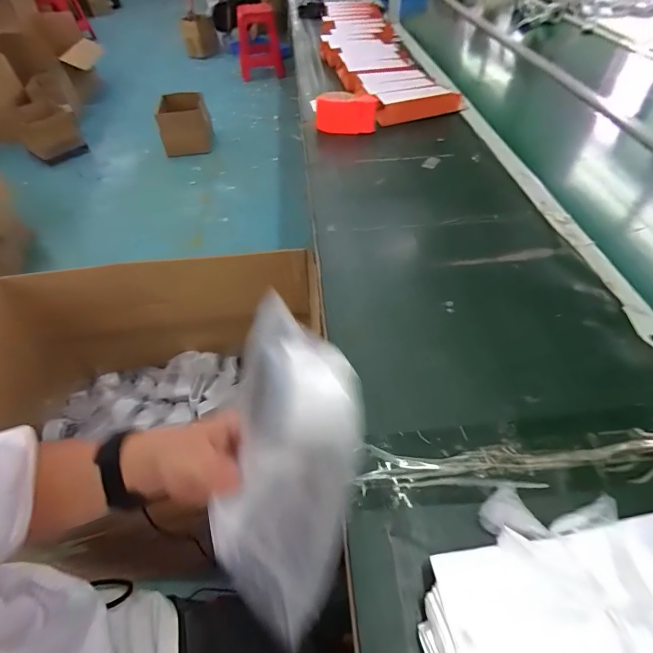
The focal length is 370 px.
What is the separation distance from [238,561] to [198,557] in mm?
495

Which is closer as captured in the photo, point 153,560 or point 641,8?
point 153,560

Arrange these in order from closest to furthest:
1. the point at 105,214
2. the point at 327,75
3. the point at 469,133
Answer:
the point at 469,133 → the point at 327,75 → the point at 105,214

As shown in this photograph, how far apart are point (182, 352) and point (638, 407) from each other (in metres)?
0.928

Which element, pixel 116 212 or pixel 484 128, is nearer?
pixel 484 128

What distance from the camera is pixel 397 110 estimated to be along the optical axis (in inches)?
34.17

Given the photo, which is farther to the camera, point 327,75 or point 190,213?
point 190,213

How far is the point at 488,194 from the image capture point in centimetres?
71.1

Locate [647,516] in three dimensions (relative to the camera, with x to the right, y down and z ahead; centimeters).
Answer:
(26.8, 15.7, 33.0)

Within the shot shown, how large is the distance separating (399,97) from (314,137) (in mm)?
230

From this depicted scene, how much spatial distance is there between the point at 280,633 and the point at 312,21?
6.230ft

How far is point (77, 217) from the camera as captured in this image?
196.6 cm

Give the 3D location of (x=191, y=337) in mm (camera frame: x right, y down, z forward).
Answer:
(-348, 23, 963)

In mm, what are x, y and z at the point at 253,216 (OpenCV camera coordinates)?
(-396, -605, 1983)

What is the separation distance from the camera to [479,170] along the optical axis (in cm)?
74.8

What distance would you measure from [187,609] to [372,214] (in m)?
0.672

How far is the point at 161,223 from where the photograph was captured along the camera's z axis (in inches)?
77.15

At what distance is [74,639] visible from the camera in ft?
1.100

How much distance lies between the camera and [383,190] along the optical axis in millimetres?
763

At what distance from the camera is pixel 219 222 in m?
1.933

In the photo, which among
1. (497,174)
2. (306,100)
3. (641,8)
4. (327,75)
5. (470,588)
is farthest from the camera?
(641,8)

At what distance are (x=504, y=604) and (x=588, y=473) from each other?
6.27 inches

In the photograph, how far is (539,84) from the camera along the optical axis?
183.4 cm
